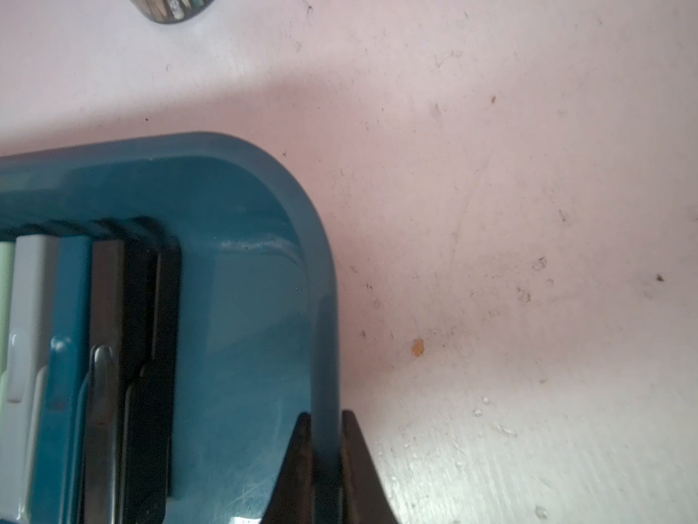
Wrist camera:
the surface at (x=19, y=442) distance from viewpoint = 13.6 cm
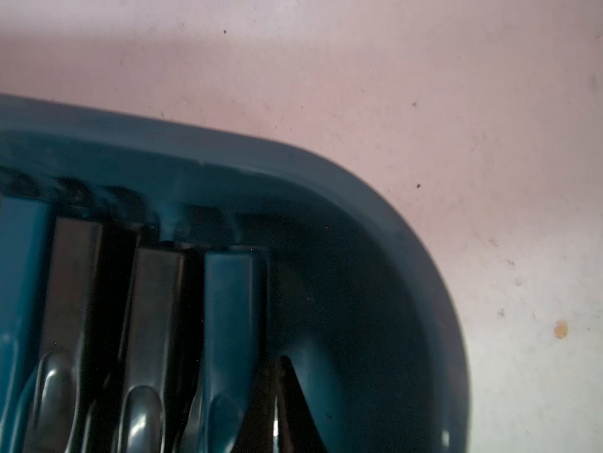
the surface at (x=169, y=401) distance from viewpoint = 8.7 cm
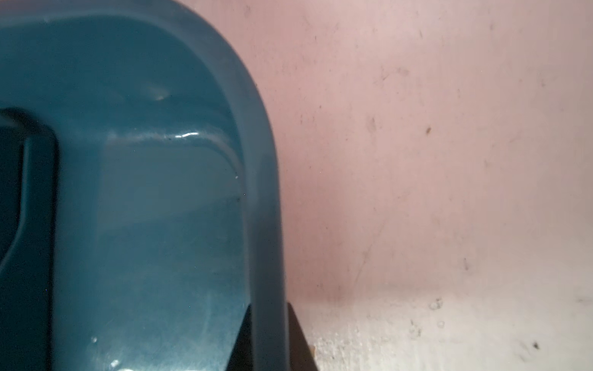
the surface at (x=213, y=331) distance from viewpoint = 12.9 cm
